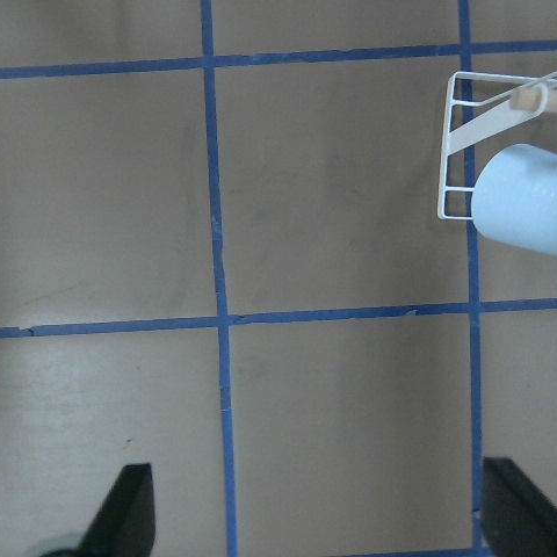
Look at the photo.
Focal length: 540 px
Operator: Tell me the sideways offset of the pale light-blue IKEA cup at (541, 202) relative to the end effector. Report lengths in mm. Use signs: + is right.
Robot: 167
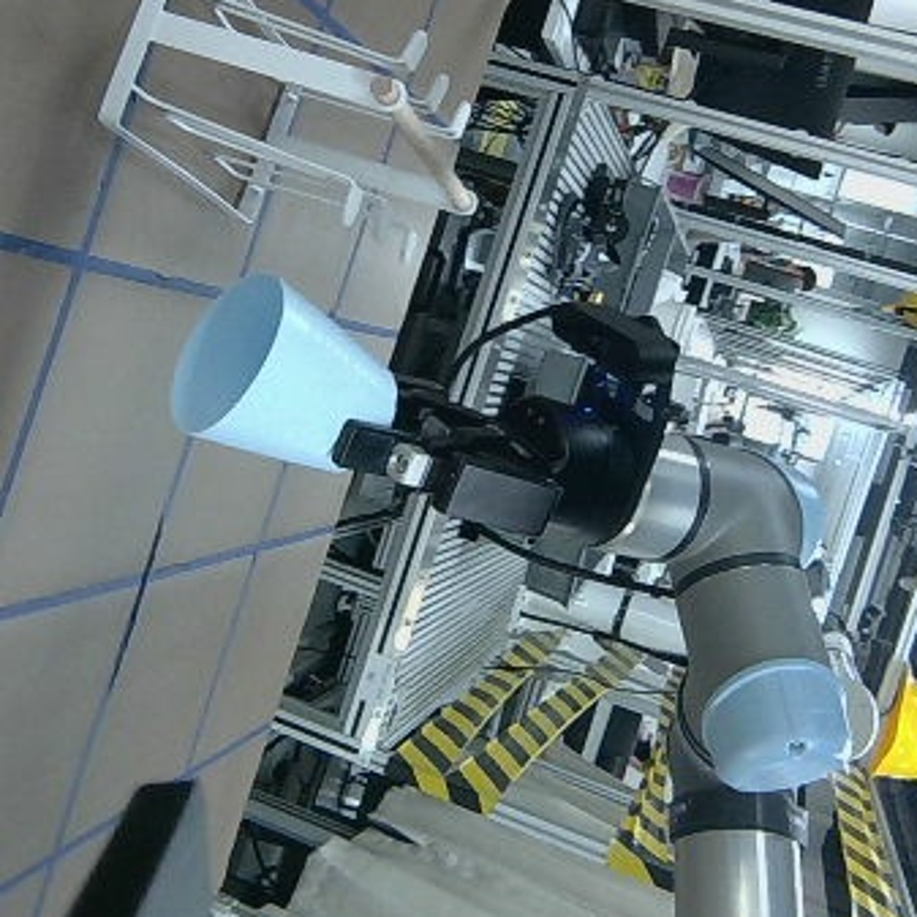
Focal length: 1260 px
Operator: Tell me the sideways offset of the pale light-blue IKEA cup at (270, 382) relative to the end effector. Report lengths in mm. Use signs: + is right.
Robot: -109
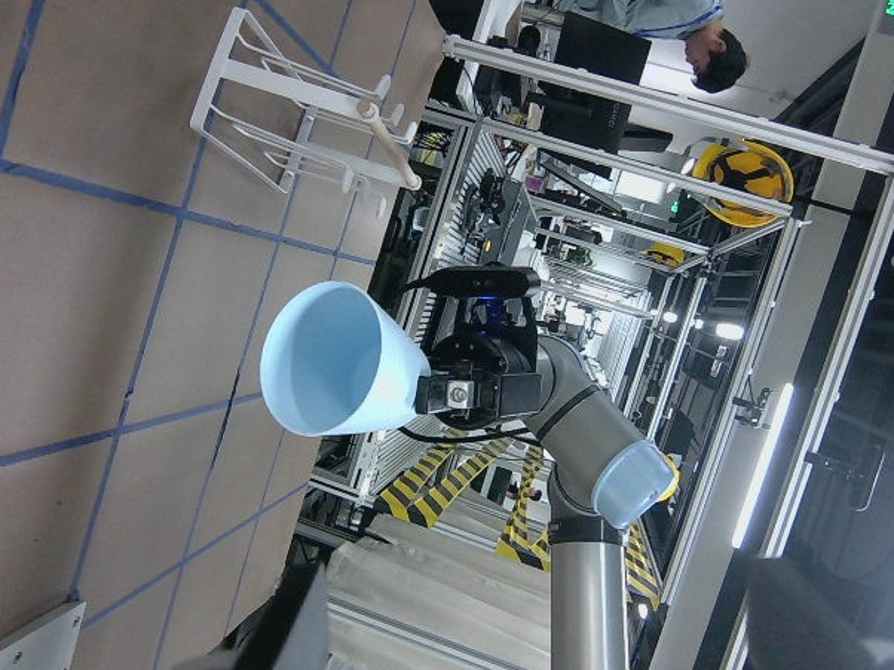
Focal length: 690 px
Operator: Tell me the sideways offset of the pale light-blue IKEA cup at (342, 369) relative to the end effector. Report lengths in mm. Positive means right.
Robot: -90
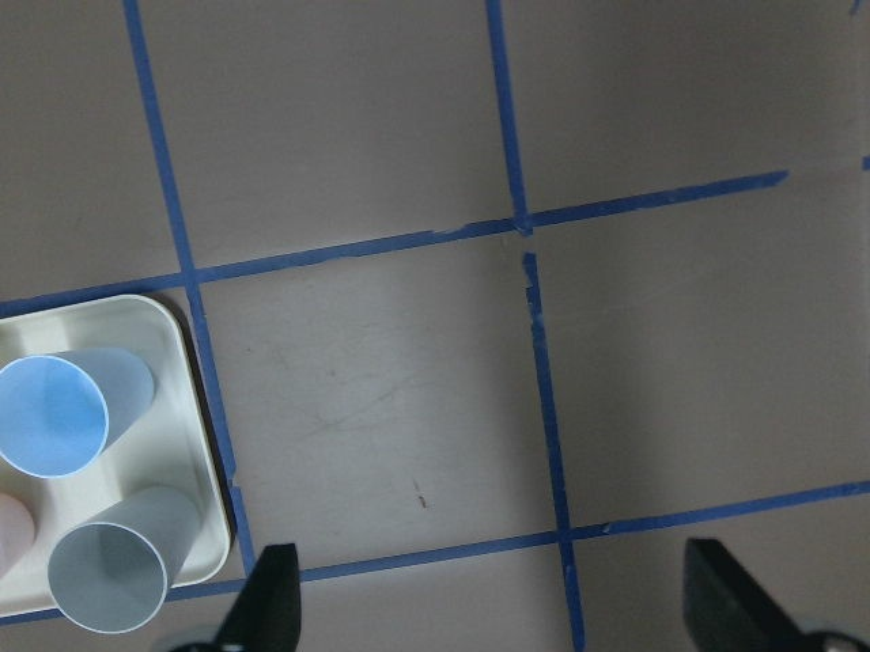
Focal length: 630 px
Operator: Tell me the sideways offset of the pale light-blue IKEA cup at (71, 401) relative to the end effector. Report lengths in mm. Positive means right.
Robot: -277
